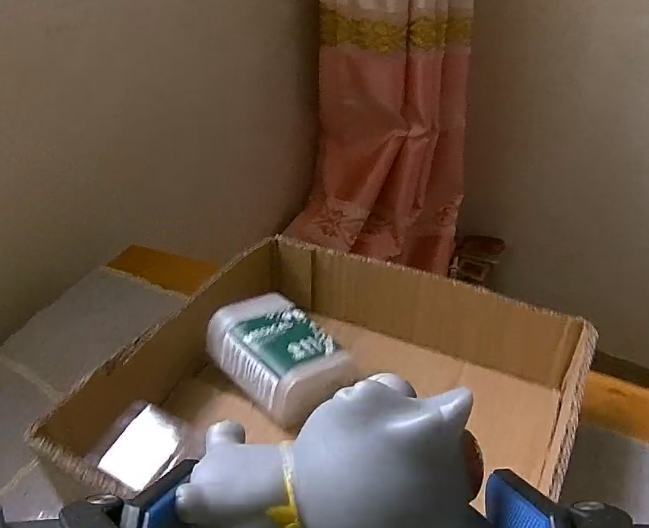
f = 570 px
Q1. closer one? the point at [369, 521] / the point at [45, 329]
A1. The point at [369, 521] is the nearer one.

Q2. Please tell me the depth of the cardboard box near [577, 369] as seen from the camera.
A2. 32.8 centimeters.

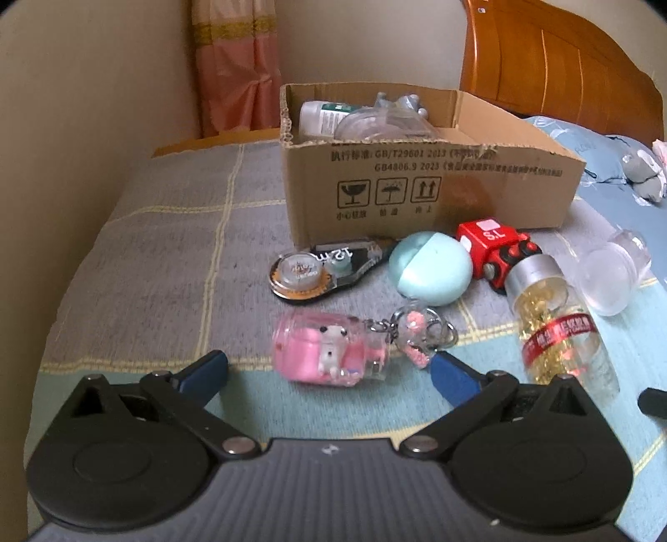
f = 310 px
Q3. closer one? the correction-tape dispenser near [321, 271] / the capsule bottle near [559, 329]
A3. The capsule bottle is the nearer one.

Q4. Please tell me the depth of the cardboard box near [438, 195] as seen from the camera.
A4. 19.4 centimeters.

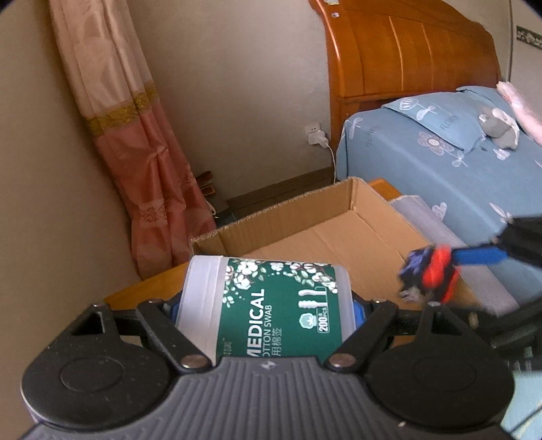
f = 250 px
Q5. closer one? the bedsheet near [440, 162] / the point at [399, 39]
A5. The bedsheet near [440, 162] is the nearer one.

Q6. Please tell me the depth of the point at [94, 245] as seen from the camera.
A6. 47.3 centimeters.

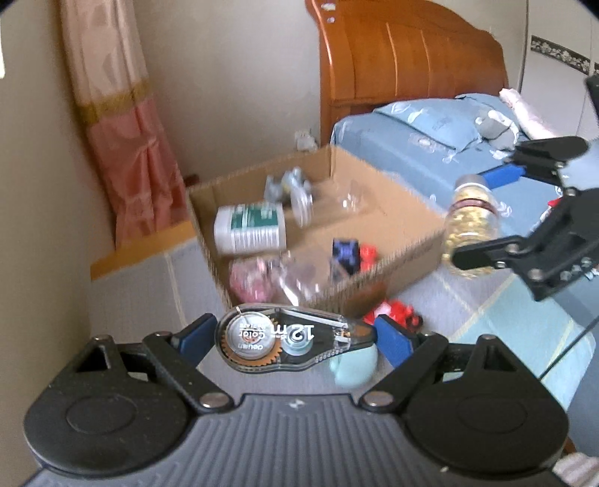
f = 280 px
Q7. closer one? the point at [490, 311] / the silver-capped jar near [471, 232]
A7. The silver-capped jar near [471, 232] is the nearer one.

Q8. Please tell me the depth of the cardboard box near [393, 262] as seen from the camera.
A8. 25.2 centimeters.

